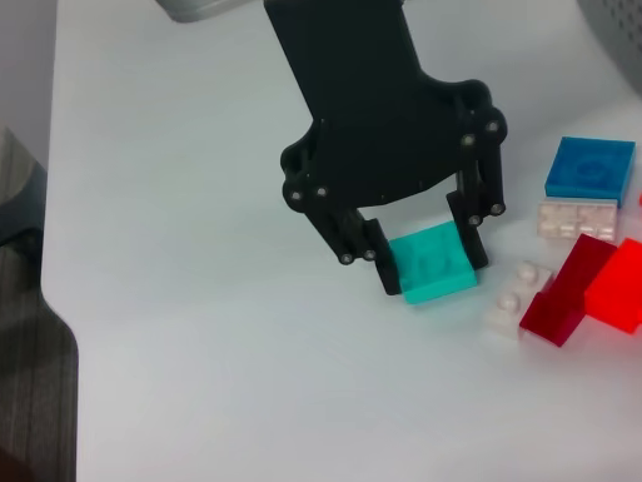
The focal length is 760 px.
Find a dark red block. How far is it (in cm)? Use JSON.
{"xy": [566, 291], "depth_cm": 30.3}
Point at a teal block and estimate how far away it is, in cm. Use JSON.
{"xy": [437, 262], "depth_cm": 33.3}
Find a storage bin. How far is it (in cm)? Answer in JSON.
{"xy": [635, 1], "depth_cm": 32.3}
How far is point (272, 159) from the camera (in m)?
0.425
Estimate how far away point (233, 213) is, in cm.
40.9
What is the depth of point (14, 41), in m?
0.693
